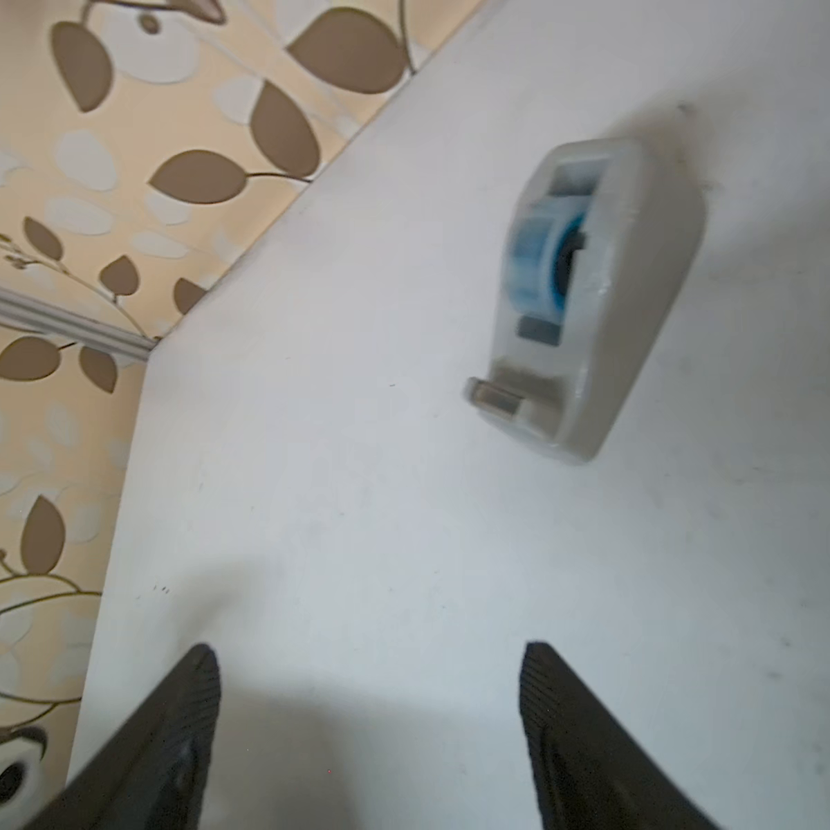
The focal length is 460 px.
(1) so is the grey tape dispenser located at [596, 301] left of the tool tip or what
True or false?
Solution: false
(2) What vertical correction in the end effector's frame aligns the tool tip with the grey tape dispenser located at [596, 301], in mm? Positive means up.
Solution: 42
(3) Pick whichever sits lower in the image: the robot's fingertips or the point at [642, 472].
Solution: the robot's fingertips
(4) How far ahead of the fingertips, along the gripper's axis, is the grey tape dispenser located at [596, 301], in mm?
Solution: 106
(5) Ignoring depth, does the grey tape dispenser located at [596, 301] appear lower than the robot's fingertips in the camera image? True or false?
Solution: false
